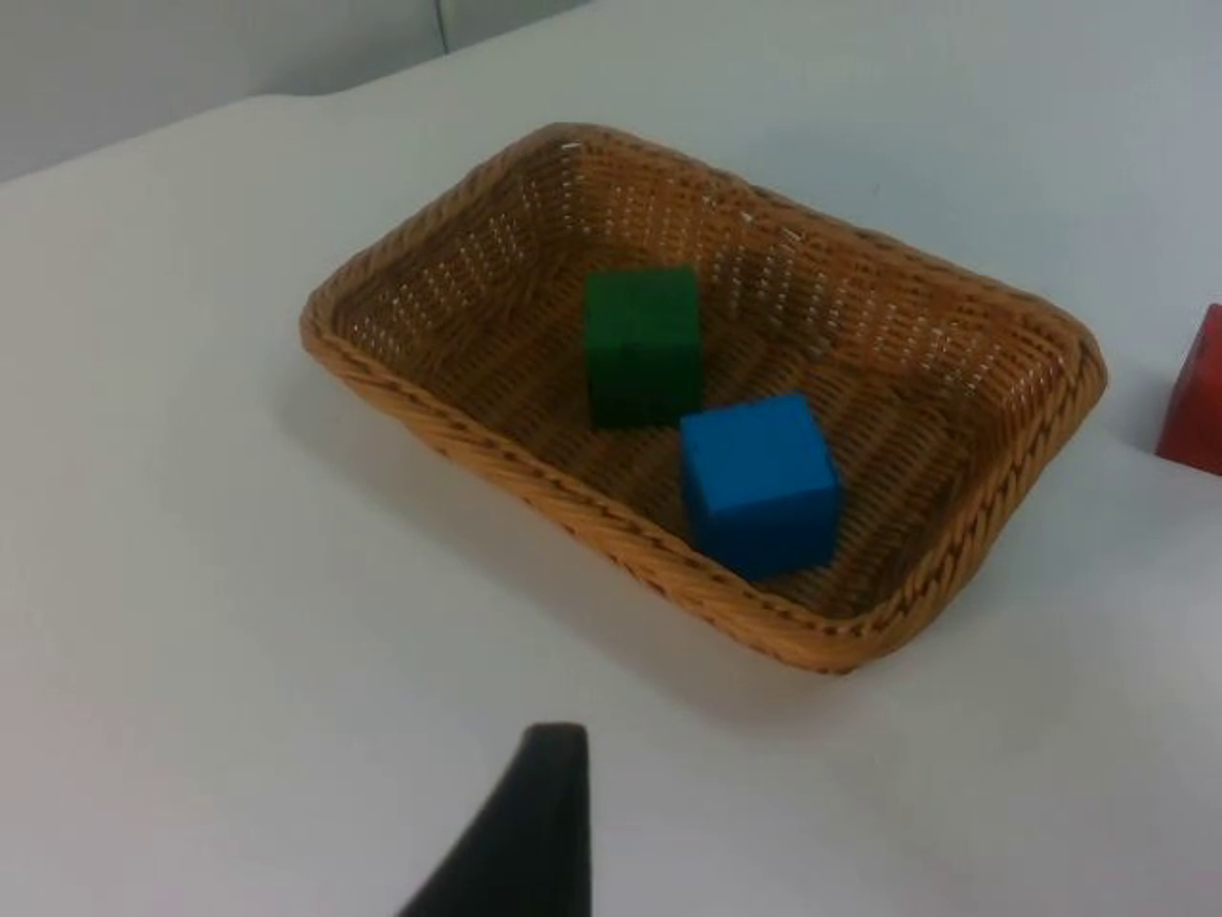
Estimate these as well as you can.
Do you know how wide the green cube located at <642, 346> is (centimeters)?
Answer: 4.8
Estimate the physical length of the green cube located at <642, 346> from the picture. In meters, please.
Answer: 0.068
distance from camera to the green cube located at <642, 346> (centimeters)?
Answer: 48.1
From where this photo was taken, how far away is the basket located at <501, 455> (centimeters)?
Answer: 44.5
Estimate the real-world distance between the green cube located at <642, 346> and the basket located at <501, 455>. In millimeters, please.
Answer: 80
